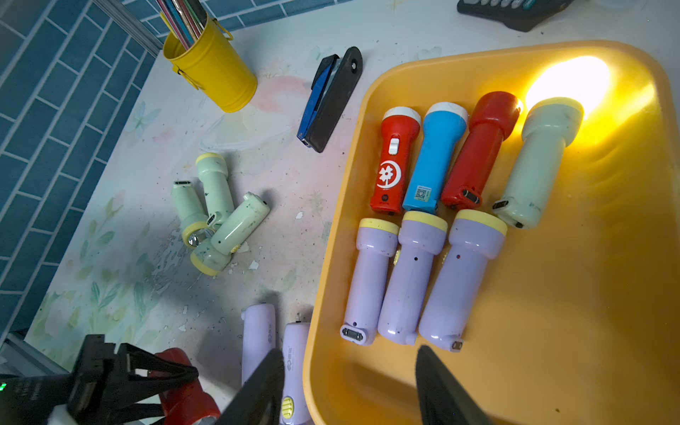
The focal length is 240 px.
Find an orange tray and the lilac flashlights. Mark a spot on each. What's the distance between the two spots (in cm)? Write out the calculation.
Orange tray: pixel (570, 294), depth ≈ 21.7 cm
Lilac flashlights: pixel (257, 334), depth ≈ 27.7 cm
Gap in the image plane ≈ 31.3 cm
Depth gap = 27.7 - 21.7 = 6.0 cm
Total distance = sqrt(gap in the image plane^2 + depth gap^2) = sqrt(31.3^2 + 6.0^2) = 31.9 cm
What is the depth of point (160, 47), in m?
0.689
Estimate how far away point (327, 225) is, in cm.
33.1
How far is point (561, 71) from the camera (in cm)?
22.4
